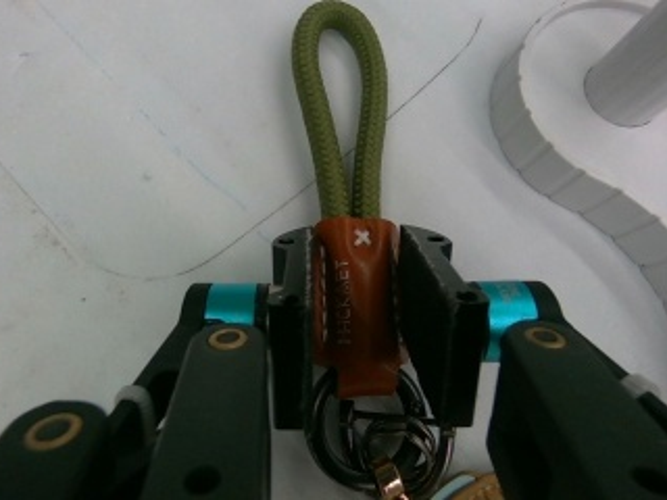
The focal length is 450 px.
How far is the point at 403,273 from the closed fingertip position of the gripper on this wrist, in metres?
0.023

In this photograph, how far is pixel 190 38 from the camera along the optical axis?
0.420 ft

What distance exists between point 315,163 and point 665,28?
0.258 feet

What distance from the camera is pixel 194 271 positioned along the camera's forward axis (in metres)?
0.111

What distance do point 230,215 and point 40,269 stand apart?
1.90 inches

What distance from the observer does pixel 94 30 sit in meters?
0.126

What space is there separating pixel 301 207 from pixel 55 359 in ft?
0.228

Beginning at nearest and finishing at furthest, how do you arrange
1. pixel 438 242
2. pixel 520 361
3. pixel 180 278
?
pixel 520 361 → pixel 438 242 → pixel 180 278

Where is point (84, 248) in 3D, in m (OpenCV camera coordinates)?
(-0.062, 0.000, 0.110)

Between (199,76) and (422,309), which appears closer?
(422,309)

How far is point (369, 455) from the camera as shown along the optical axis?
0.337 feet

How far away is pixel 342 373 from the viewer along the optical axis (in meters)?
0.089

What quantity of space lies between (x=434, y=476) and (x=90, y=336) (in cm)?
8.5

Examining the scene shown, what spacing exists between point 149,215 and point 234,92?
42 mm

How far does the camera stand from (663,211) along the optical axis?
112 mm

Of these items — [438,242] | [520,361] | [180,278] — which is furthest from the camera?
[180,278]

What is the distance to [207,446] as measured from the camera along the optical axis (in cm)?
4.9

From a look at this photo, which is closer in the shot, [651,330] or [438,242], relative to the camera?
[438,242]

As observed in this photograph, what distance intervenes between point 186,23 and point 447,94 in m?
0.078

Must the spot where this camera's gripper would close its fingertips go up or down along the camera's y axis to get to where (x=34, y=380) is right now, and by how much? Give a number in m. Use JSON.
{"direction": "down", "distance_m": 0.024}

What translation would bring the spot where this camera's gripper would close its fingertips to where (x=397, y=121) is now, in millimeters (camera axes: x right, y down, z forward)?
(15, -42, 14)

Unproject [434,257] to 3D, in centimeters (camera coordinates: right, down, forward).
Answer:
(1.8, 0.1, 8.2)

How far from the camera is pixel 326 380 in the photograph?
0.090 m

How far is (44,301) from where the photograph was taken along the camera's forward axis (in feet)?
0.347

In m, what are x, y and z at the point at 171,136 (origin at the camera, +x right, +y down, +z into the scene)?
(-0.044, -0.031, 0.120)

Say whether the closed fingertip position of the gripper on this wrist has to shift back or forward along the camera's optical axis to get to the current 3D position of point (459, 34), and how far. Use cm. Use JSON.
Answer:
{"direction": "forward", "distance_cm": 2.4}

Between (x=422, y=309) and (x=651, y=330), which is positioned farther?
(x=651, y=330)
